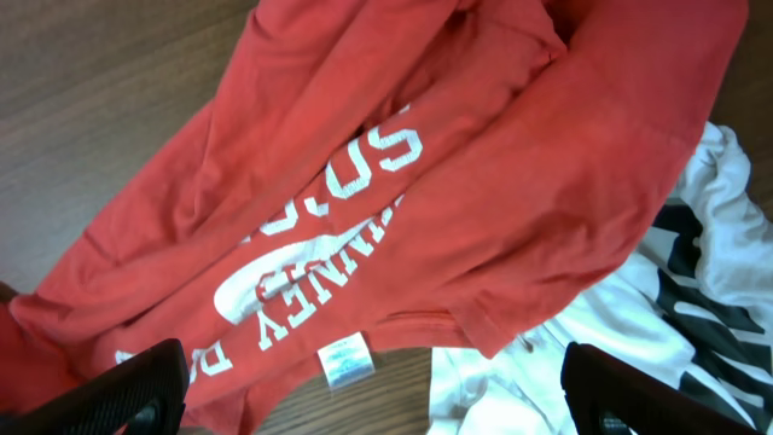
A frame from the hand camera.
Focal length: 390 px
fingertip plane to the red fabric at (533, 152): 17 cm.
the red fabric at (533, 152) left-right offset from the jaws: Right by 9 cm.
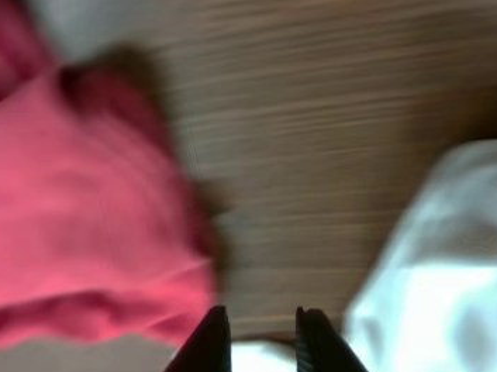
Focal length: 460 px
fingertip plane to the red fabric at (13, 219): 7 cm.
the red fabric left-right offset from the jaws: Left by 10 cm.
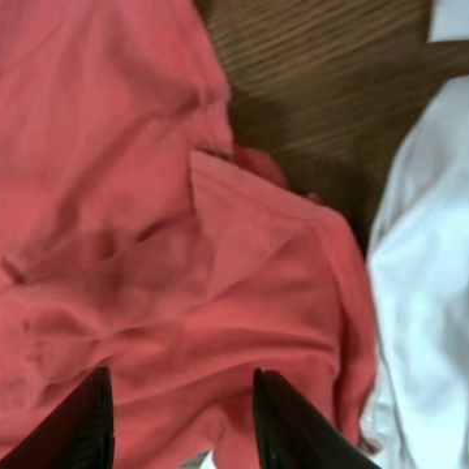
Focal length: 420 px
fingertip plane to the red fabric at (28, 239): 15 cm.
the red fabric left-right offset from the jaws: Left by 9 cm.
